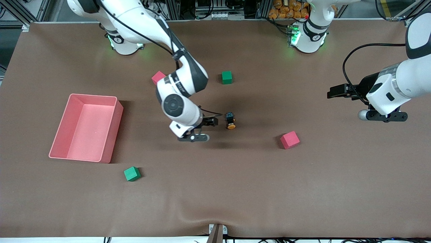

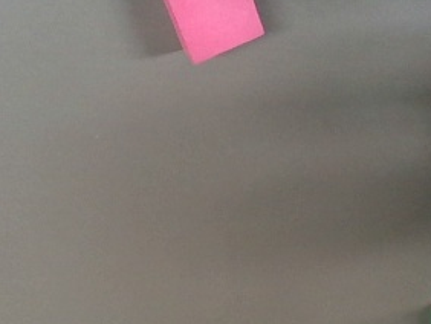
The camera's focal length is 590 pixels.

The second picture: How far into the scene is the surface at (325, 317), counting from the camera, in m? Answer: 0.643 m
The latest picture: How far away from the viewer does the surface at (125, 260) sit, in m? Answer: 0.574 m
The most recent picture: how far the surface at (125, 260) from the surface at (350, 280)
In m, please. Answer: 0.241 m
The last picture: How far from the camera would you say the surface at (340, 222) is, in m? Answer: 0.600 m
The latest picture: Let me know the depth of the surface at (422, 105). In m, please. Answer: 0.567 m
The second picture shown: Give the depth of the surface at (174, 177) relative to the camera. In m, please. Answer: 0.551 m
